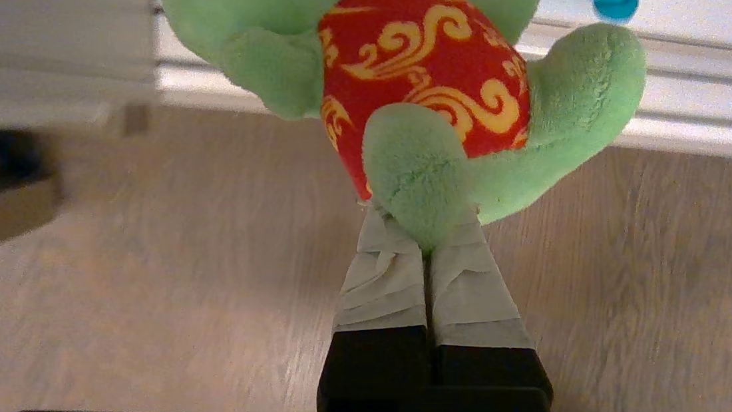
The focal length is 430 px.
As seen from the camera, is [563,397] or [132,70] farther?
[563,397]

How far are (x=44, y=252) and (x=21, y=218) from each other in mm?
87

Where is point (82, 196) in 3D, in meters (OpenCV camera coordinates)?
(-0.293, -0.010, 0.447)

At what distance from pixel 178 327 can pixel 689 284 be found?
0.629 meters

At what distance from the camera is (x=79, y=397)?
48.8 cm

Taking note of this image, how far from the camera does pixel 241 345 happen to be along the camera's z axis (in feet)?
1.624

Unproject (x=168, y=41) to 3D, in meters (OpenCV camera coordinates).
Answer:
(-0.168, -0.140, 0.366)

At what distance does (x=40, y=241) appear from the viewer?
0.452 metres

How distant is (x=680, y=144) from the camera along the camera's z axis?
49.4cm

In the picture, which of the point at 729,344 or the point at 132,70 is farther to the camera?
the point at 729,344

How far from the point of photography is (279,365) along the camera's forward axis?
0.503 metres

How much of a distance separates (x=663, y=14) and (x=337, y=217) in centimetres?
37.2

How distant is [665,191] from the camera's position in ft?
1.675

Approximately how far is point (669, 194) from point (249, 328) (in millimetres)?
523

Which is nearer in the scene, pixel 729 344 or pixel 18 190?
pixel 18 190

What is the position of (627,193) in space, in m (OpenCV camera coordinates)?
(0.311, -0.015, 0.504)

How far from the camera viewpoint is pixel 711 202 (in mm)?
523

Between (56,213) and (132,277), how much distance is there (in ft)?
0.325

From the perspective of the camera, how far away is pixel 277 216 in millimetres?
466

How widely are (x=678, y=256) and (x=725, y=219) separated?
7.6cm

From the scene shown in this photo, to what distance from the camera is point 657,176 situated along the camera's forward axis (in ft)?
1.656
